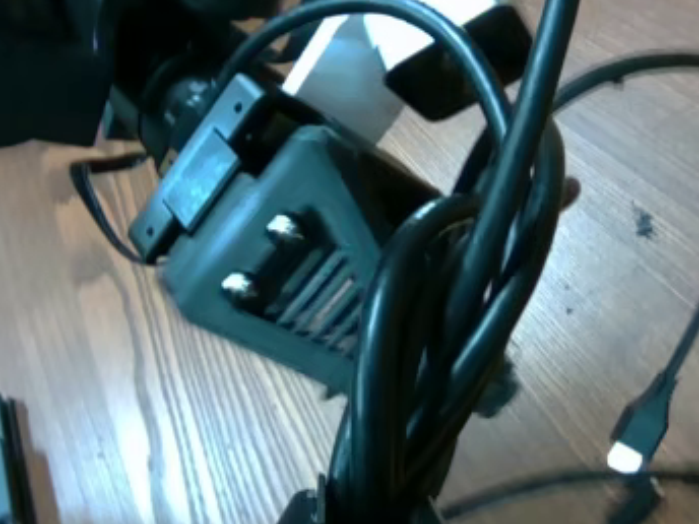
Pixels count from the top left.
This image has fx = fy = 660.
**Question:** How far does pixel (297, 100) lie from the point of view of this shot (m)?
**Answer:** Close to 0.196 meters.

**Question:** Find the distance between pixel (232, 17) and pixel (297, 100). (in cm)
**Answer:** roughly 6.0 centimeters

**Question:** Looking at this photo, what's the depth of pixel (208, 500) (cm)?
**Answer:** It's roughly 44.0 centimeters from the lens.

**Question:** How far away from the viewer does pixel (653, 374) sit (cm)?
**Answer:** Depth: 36.6 centimeters.

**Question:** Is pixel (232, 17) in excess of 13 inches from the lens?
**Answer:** No

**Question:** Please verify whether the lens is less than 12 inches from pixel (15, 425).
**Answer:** No

